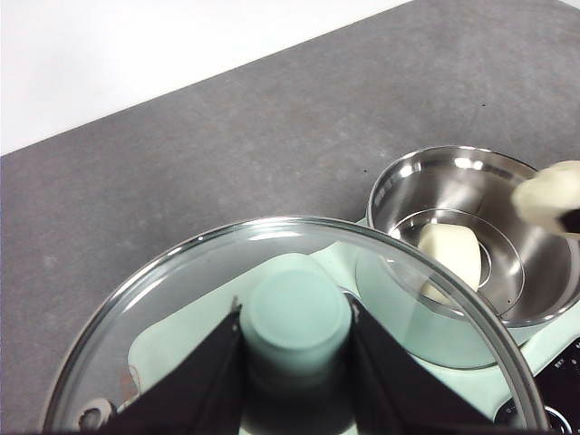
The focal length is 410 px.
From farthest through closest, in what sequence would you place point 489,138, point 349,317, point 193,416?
point 489,138 > point 349,317 > point 193,416

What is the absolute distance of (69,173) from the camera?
0.518 meters

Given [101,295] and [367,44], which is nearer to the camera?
[101,295]

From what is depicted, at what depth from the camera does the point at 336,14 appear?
0.705 meters

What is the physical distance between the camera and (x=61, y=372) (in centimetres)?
14.5

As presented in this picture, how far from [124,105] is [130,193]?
0.553ft

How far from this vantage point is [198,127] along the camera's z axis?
57.2 centimetres

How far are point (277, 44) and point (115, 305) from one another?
606mm

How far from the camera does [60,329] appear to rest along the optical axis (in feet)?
1.297

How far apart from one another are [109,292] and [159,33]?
0.349m

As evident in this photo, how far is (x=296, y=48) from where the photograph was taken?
0.689m

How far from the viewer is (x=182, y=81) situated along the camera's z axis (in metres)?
0.622

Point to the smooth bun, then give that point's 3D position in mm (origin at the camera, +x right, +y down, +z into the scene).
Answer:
[450, 253], at (115, 26, 307)

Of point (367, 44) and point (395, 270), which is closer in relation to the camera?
point (395, 270)

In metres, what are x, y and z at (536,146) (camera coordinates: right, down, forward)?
(0.317, -0.095, 0.549)

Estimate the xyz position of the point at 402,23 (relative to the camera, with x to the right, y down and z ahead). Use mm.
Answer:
(187, -345, 732)

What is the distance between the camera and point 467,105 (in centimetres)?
59.9

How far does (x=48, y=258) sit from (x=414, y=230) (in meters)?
0.380
